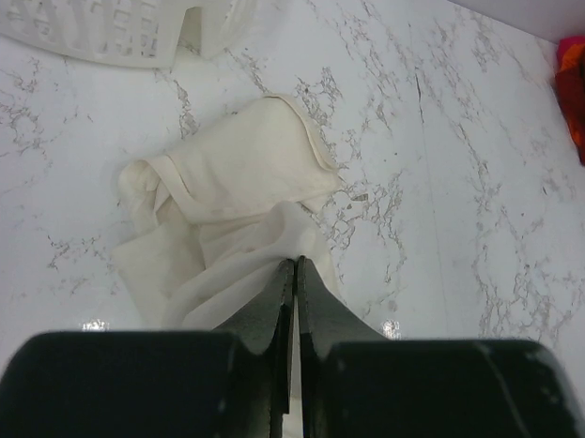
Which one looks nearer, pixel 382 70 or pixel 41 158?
pixel 41 158

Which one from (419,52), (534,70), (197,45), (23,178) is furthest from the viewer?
(534,70)

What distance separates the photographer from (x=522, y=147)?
0.599 meters

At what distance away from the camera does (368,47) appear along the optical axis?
53.6cm

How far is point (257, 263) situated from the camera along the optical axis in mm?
161

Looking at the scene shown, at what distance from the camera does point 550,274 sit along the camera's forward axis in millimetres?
537

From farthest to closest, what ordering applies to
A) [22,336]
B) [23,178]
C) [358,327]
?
[23,178], [22,336], [358,327]

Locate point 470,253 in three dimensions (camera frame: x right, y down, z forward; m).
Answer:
(0.242, 0.047, 0.492)

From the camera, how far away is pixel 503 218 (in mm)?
534

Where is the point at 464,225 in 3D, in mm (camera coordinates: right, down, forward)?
(237, 9, 502)

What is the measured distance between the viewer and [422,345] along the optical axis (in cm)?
3.3

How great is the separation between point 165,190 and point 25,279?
135mm

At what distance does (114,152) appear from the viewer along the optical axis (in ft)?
1.194

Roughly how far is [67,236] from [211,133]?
164 millimetres

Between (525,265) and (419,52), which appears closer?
(525,265)

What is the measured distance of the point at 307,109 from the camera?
1.519ft

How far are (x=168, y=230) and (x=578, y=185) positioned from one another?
26.76 inches

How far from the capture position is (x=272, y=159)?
15.44 inches

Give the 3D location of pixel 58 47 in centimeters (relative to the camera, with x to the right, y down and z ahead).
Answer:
(-22.8, -16.7, 36.0)

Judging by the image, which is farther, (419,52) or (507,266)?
(419,52)

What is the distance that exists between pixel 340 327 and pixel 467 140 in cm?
55.9

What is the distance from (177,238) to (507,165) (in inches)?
20.16

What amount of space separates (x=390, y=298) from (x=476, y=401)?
417 millimetres
